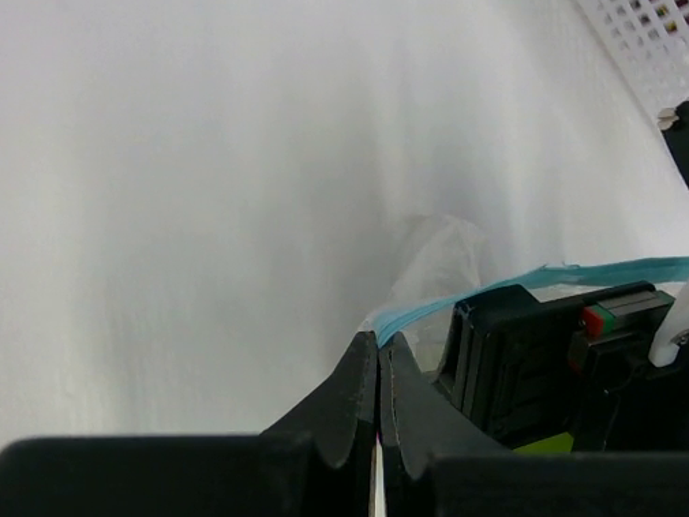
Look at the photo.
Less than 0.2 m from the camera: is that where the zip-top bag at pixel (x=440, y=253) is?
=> no
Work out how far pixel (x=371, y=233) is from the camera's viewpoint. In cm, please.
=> 27.5 cm
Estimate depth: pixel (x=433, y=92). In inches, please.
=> 11.7 in
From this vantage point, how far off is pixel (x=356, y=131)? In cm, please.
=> 27.8 cm
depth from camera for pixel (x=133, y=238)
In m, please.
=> 0.234 m
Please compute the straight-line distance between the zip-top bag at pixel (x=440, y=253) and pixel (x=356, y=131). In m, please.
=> 0.078 m
